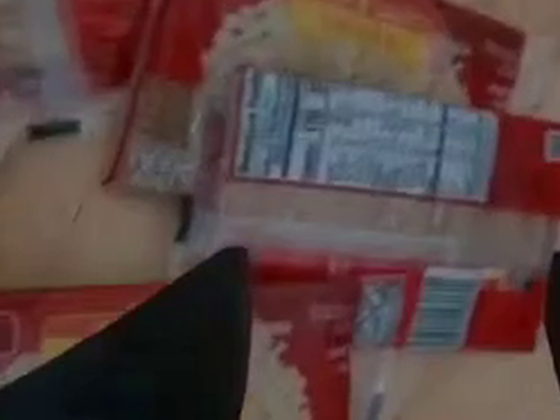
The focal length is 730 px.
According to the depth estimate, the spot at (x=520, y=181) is 12 inches from the camera.
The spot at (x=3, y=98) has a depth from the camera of 10 inches.
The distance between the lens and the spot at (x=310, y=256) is 11 inches.
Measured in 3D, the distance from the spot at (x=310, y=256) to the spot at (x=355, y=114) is 2 inches.
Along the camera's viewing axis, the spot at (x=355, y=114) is 11 inches out.
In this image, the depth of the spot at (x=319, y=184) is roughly 11 inches.
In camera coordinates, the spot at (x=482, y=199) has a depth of 12 inches.
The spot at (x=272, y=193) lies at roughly 10 inches from the camera.
